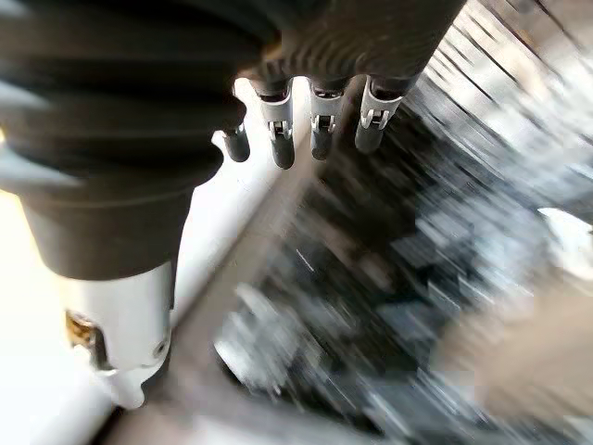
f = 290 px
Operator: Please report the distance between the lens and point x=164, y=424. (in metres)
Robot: approx. 0.121 m
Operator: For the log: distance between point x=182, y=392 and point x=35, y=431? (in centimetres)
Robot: approx. 6.5 cm
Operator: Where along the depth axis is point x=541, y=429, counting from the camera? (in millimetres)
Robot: approx. 166 mm
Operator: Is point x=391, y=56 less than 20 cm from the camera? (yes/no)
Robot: yes
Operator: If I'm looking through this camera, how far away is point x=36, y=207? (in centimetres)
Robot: approx. 4.8 cm
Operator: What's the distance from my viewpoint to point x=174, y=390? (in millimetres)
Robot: approx. 131 mm
